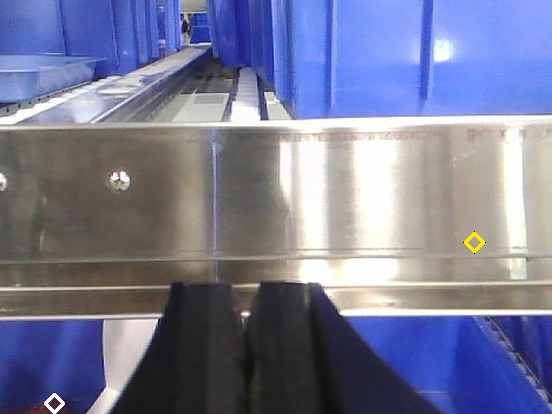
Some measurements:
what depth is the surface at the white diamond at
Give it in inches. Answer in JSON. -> {"answer_in": 35.6}
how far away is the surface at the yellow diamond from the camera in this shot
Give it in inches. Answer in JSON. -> {"answer_in": 11.5}
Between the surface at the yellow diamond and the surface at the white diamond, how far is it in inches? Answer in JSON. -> {"answer_in": 31.5}
